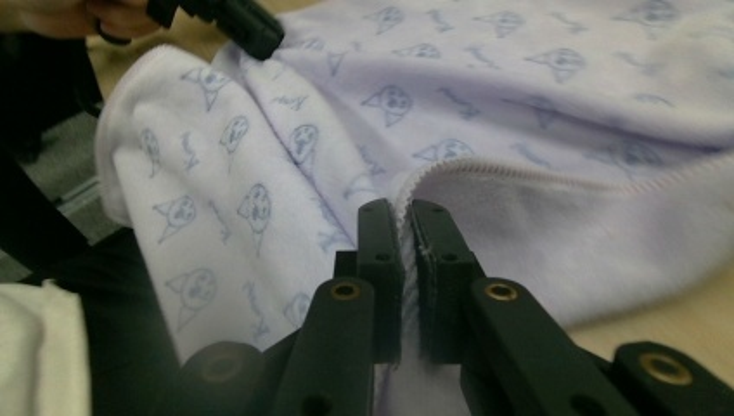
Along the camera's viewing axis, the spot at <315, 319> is 65 mm out.
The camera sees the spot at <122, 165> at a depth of 227 mm.
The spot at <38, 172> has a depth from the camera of 1505 mm.
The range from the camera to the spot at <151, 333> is 245 mm.
